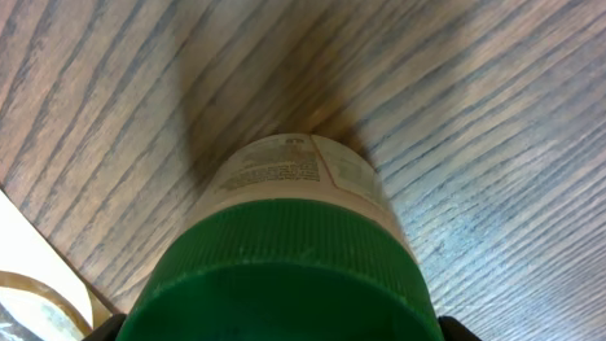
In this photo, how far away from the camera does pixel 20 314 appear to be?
162 millimetres

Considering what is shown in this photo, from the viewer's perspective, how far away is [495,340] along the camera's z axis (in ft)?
0.61

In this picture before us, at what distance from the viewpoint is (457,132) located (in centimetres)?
14.5

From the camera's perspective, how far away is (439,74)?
0.450ft

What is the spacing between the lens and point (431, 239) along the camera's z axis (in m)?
0.16

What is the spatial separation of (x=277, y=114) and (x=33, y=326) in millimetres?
131

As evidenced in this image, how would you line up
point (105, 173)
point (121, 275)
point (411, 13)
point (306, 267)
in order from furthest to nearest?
point (121, 275) > point (105, 173) > point (411, 13) > point (306, 267)

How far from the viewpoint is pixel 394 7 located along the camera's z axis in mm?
129

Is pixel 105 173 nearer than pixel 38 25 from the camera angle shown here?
No

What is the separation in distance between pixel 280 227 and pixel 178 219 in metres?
0.10

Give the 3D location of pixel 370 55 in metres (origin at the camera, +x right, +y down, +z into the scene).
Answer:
(0.021, -0.036, 0.135)

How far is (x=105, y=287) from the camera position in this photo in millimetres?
177

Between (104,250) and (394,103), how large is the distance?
0.419ft

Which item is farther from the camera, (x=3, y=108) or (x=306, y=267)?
(x=3, y=108)

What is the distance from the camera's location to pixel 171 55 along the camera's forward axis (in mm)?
136

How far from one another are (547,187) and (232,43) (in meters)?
0.12

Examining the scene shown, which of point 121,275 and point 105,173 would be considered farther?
point 121,275

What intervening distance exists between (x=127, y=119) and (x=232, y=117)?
37 millimetres

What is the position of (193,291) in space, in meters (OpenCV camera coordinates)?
(-0.018, 0.020, 0.069)

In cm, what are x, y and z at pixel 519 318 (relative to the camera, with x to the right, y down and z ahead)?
(9.4, 6.4, 18.0)

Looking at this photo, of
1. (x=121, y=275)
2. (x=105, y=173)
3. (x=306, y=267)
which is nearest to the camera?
(x=306, y=267)

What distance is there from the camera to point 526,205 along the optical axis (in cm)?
15.7
